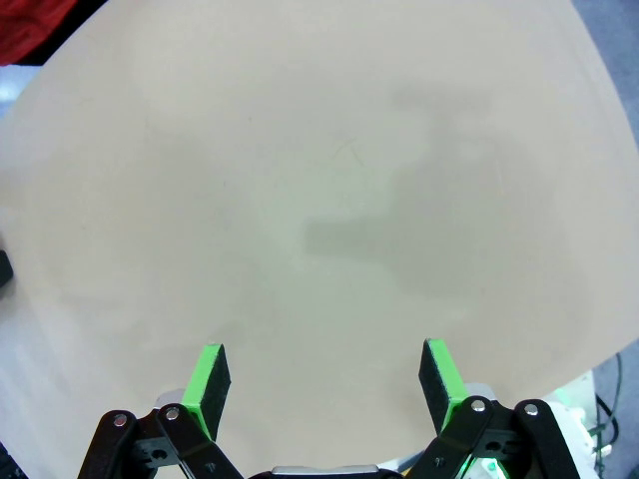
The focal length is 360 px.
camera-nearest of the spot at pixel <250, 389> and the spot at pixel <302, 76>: the spot at pixel <302, 76>
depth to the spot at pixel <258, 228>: 31 centimeters
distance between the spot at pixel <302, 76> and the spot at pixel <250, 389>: 30 centimeters
